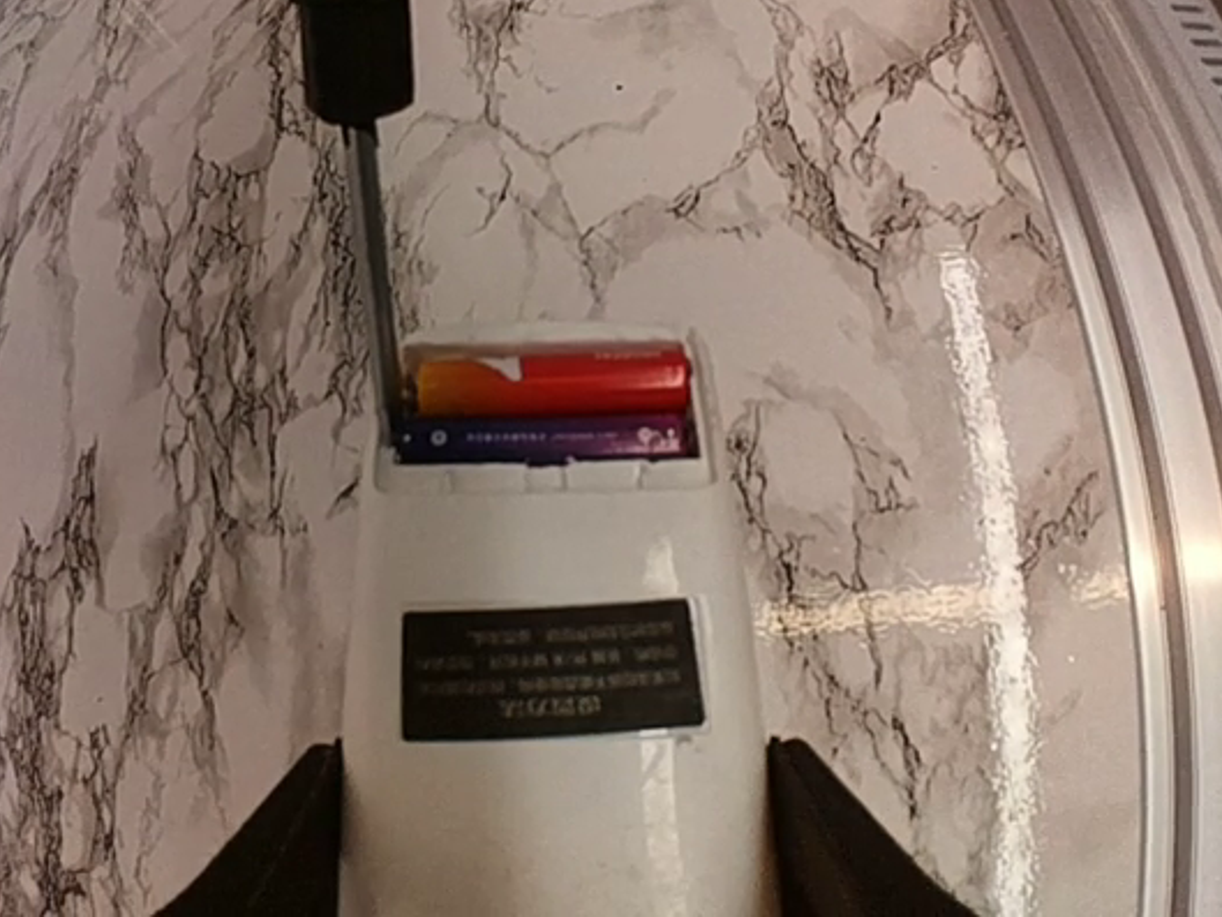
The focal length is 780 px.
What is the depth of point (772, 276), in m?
0.246
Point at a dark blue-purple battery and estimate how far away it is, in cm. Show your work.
Pixel: (541, 442)
Edge pixels: (395, 443), (691, 438)
Size in the image = √((691 − 395)² + (443 − 438)²) = 296 px
Actual size ≈ 4.4 cm
Distance = focal length × actual size / size in the image = 780 × 4.4 / 296 = 11.6 cm
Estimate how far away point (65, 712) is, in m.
0.257
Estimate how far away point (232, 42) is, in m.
0.379
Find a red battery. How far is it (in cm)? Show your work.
Pixel: (622, 379)
Edge pixels: (416, 385), (688, 378)
Size in the image = √((688 − 416)² + (385 − 378)²) = 272 px
Actual size ≈ 4.3 cm
Distance = focal length × actual size / size in the image = 780 × 4.3 / 272 = 12.3 cm
